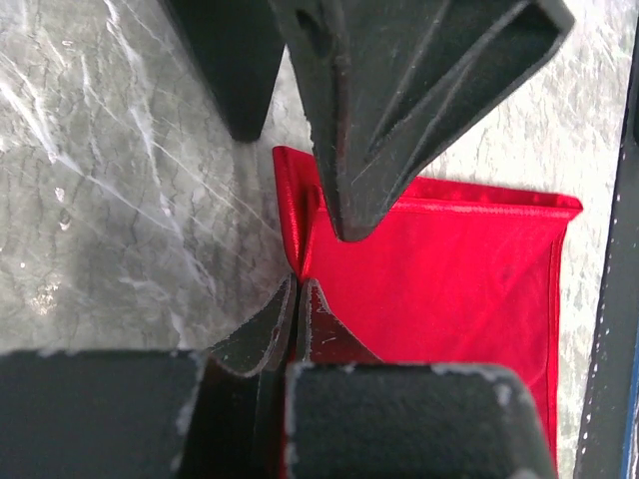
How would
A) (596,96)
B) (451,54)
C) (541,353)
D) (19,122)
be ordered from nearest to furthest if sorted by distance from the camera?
(451,54) < (19,122) < (541,353) < (596,96)

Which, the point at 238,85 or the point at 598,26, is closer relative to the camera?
the point at 238,85

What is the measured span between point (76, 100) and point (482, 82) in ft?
0.46

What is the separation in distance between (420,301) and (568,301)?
0.15m

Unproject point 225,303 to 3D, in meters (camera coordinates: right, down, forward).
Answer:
(-0.040, 0.027, 0.169)

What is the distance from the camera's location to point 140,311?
0.15m

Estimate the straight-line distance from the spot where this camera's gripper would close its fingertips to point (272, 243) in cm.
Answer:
3.8

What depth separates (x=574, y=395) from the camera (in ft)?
0.96

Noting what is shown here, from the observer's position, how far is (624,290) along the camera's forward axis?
32.6cm

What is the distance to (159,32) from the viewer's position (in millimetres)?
158

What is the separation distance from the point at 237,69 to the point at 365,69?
96 mm

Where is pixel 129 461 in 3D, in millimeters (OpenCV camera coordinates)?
(-14, 16, 29)

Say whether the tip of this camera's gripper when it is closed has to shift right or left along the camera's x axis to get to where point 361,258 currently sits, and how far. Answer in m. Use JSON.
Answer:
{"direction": "right", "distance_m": 0.028}

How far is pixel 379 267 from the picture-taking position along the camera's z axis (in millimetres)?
201

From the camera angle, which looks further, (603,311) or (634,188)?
(634,188)

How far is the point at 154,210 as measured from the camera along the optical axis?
15.6 cm

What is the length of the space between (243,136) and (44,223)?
0.08 m

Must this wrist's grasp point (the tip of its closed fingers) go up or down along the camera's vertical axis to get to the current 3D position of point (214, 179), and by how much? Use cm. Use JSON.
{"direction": "up", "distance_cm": 4.5}

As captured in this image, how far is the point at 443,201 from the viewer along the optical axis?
0.714ft

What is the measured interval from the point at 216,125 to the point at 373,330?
0.12 metres

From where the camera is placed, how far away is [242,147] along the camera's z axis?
173 mm

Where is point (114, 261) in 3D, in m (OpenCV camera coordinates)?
(-0.078, 0.008, 0.149)

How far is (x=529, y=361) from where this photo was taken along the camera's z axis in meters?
0.26

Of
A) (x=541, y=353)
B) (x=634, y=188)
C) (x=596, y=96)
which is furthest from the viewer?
(x=634, y=188)

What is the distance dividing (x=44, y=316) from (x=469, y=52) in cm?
15.6

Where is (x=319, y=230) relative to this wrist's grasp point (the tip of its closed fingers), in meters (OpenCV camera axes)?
(0.007, -0.023, 0.032)

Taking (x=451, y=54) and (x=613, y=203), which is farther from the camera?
(x=613, y=203)
